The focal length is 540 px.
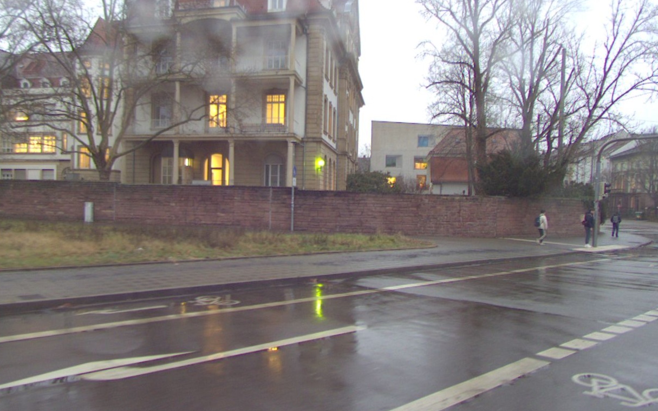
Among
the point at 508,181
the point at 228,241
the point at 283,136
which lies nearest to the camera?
the point at 228,241

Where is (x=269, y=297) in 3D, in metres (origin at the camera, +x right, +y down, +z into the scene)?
(-1.06, 1.57, 9.47)

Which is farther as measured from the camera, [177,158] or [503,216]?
[177,158]

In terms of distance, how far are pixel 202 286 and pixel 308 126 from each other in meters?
32.1

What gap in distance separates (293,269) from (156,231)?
369 inches

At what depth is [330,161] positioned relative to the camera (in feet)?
157

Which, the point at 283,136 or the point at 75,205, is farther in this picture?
the point at 283,136

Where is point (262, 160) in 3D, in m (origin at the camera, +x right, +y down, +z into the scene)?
(-5.24, -3.42, 41.81)

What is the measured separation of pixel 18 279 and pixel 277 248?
325 inches

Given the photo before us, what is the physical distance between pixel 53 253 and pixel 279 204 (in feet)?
56.5

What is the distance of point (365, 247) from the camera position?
18.5 m

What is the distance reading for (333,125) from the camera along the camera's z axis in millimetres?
49183

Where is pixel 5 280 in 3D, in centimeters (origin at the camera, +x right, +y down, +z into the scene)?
(-566, 127, 874)

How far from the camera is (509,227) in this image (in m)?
32.6

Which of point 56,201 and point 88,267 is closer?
point 88,267

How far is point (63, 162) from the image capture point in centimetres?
6825

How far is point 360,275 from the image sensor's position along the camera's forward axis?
43.5 ft

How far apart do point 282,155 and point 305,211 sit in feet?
45.5

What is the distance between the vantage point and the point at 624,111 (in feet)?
111

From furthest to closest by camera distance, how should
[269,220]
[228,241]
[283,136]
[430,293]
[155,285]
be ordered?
[283,136], [269,220], [228,241], [430,293], [155,285]

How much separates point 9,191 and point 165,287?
27.5 m

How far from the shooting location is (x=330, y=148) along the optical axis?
1837 inches

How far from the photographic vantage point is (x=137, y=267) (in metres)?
11.2
